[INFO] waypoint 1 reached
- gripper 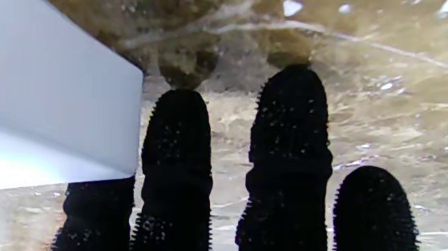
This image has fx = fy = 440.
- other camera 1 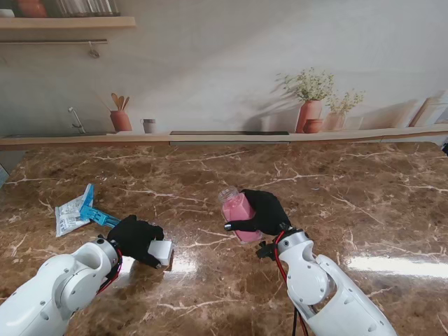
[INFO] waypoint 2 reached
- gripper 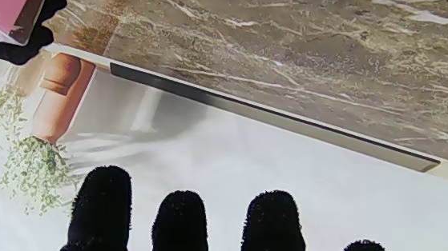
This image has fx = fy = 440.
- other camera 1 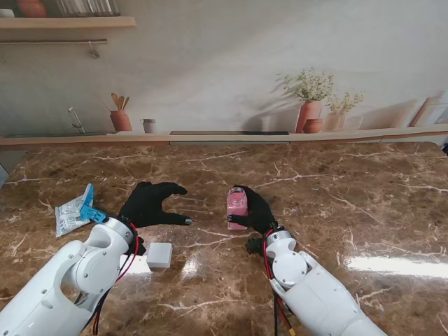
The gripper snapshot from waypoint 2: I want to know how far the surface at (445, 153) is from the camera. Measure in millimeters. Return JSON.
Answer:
{"answer_mm": 450}
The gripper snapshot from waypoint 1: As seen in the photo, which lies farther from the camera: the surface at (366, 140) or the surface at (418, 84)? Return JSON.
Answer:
{"answer": "surface at (366, 140)"}
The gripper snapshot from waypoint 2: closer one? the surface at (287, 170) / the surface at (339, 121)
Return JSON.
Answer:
{"answer": "surface at (339, 121)"}
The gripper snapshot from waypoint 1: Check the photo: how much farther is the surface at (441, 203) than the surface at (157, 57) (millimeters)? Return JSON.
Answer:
{"answer_mm": 100}
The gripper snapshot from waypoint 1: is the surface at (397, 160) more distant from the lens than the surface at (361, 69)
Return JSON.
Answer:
{"answer": true}
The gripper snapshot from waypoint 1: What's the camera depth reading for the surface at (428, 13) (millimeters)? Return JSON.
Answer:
{"answer_mm": 106}
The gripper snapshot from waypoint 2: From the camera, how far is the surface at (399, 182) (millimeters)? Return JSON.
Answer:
{"answer_mm": 566}
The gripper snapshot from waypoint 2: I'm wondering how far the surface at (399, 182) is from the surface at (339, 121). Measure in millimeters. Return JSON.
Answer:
{"answer_mm": 141}
